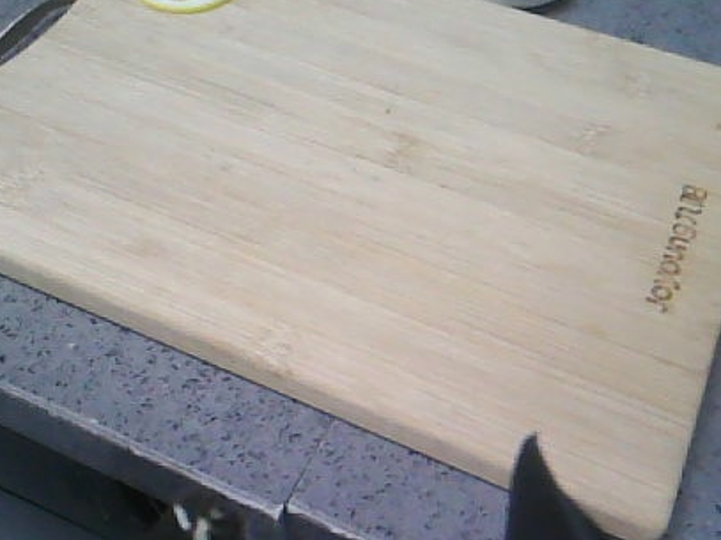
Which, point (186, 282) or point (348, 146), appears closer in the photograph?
point (186, 282)

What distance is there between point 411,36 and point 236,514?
239 mm

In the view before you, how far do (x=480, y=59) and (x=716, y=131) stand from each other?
0.108 meters

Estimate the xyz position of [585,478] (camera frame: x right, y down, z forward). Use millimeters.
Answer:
(73, 68, 281)

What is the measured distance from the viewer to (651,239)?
0.344m

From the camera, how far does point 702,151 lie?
1.238 ft

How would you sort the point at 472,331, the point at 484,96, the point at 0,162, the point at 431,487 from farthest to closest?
the point at 484,96 > the point at 0,162 > the point at 472,331 > the point at 431,487

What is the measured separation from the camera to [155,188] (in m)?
0.353

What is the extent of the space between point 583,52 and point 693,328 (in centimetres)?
15.7

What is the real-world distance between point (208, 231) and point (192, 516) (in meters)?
0.247

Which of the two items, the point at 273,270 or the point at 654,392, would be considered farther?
the point at 273,270

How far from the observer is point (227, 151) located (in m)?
0.367

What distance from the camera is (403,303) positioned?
322 millimetres

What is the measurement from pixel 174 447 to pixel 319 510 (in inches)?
2.21

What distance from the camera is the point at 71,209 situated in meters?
0.345

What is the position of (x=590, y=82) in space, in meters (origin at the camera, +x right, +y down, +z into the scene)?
(0.104, -0.085, 0.403)

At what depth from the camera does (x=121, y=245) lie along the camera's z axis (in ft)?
1.100

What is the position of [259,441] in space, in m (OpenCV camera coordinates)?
(-0.035, 0.060, 0.303)

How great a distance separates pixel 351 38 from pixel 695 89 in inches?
6.23

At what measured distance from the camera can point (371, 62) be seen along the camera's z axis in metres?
0.407

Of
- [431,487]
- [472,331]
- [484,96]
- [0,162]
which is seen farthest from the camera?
[484,96]

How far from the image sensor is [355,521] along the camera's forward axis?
11.26 inches

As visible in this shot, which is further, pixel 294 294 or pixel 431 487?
pixel 294 294
